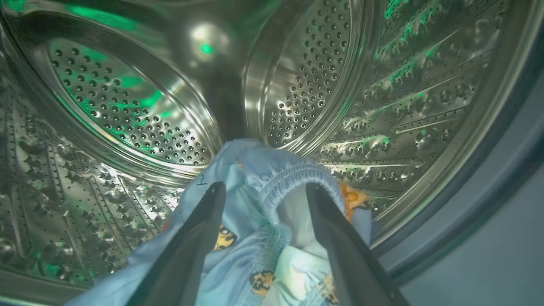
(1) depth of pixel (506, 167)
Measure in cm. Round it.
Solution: The depth is 9 centimetres.
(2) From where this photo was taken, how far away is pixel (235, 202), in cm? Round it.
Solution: Depth: 15 centimetres.
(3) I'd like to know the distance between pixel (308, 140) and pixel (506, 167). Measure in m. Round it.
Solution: Straight line: 0.29 metres.
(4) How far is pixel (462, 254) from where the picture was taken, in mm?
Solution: Estimated at 102 millimetres.
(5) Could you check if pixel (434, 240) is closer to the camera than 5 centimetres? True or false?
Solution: false
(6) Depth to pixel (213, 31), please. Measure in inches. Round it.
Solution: I'd say 11 inches.
